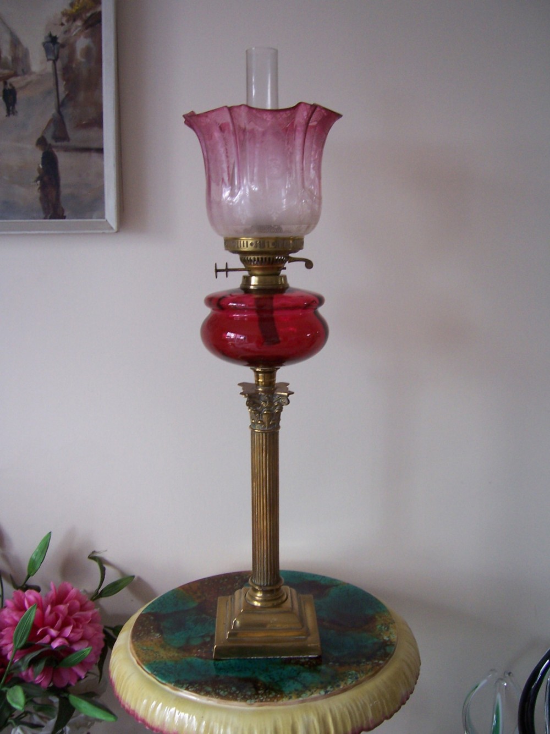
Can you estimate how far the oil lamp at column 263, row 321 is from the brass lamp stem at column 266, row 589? 0.35m
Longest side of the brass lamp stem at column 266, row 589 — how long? 0.36m
